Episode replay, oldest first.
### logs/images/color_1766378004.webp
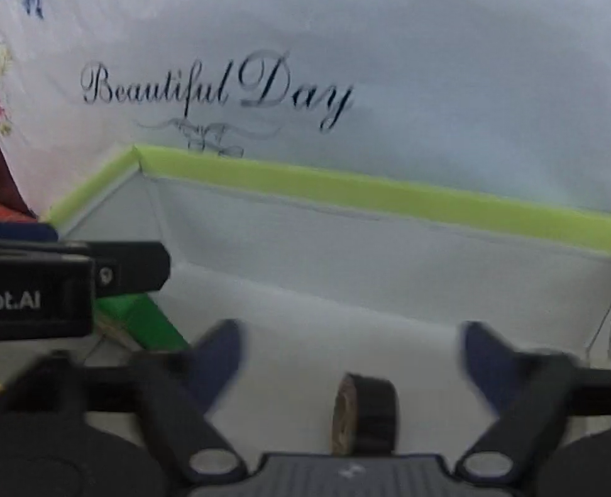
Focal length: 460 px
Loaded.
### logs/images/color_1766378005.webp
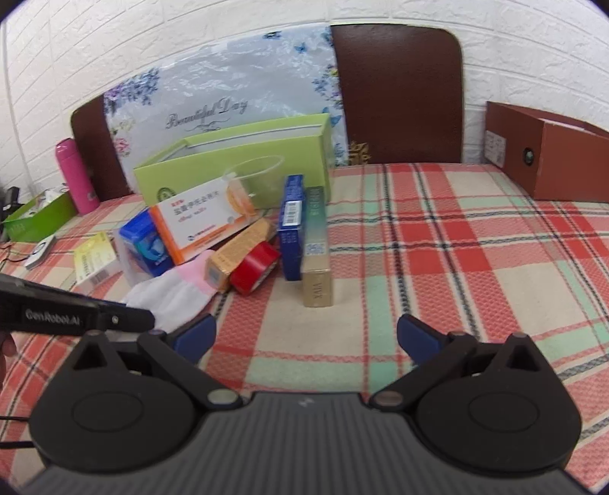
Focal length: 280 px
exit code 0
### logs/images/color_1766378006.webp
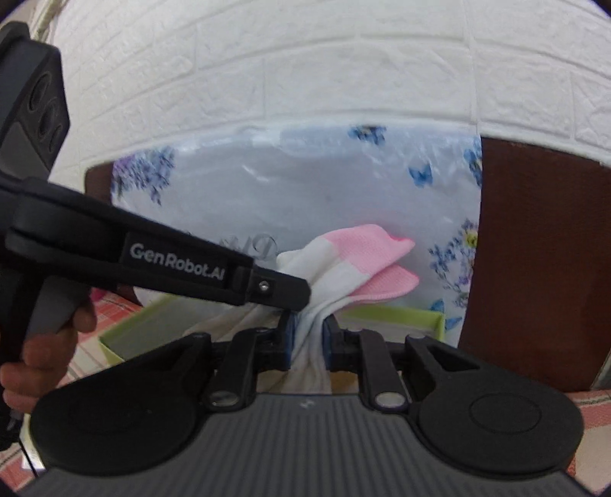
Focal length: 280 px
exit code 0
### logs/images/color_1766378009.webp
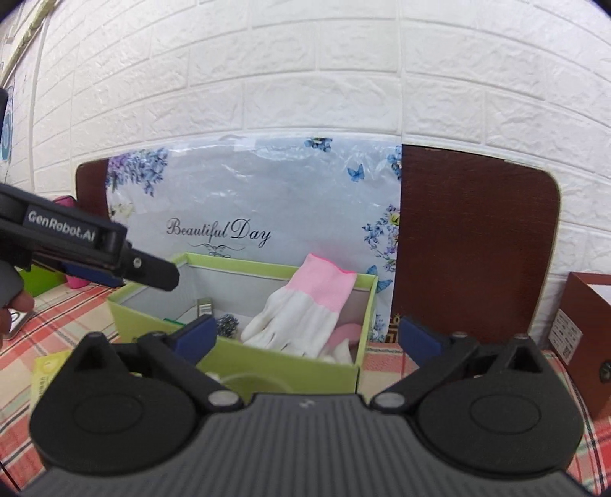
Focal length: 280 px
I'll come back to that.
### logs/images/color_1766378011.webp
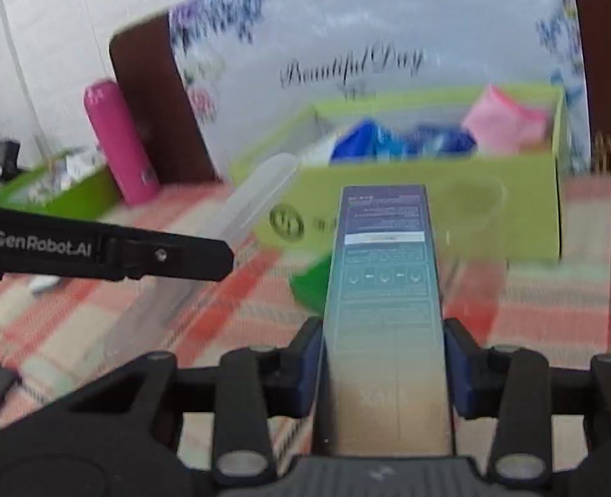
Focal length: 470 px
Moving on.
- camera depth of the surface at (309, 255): 42.6 centimetres
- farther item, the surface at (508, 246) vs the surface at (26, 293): The surface at (26, 293)
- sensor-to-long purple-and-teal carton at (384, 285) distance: 14.0 centimetres
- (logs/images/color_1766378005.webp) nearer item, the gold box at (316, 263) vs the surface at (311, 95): The gold box at (316, 263)
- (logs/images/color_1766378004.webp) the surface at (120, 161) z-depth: 25.5 centimetres
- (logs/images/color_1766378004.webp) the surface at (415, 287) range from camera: 23.1 centimetres
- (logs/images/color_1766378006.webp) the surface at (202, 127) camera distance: 30.0 centimetres
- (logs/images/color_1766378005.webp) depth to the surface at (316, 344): 19.3 centimetres
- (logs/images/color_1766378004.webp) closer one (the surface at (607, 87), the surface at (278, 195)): The surface at (607, 87)
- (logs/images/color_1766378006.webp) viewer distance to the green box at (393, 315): 24.0 centimetres
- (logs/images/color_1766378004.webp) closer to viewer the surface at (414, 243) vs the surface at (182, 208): The surface at (414, 243)
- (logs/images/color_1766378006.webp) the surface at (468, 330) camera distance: 22.4 centimetres
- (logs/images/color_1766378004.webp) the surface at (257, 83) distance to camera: 20.2 centimetres
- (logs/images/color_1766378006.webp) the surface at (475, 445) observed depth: 3.6 centimetres
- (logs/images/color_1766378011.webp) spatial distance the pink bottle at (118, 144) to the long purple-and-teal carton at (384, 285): 62.5 centimetres
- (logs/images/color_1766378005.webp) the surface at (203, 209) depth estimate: 28.8 centimetres
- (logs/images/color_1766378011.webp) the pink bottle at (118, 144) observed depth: 66.0 centimetres
